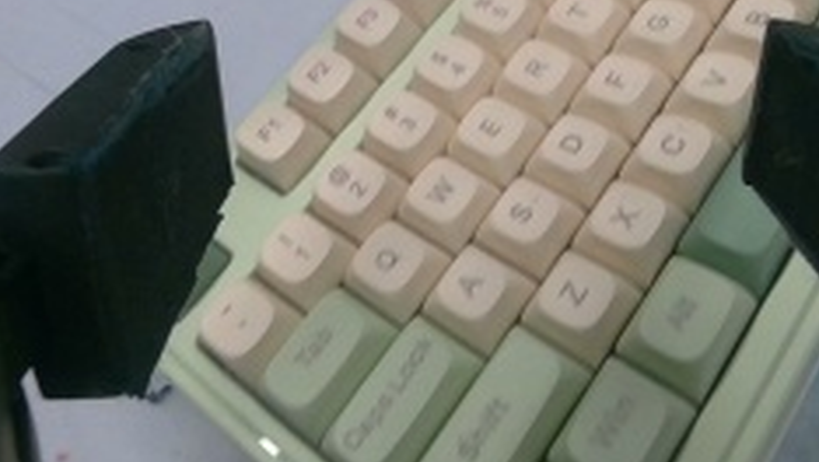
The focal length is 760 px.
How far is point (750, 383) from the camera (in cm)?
13.5
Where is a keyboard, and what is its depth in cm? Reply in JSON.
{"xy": [502, 337], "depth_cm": 14.9}
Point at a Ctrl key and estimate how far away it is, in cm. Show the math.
Location: (250, 320)
Endpoints: (209, 301), (276, 351)
Apparent span = sqrt((276 - 209)**2 + (351 - 301)**2) = 84 px
Actual span ~ 1.9 cm
Depth = focal length * actual span / apparent span = 760 * 1.9 / 84 = 17.2 cm
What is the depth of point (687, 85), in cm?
16.4
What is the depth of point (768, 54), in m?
0.099
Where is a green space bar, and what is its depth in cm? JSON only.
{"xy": [733, 239], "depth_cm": 14.3}
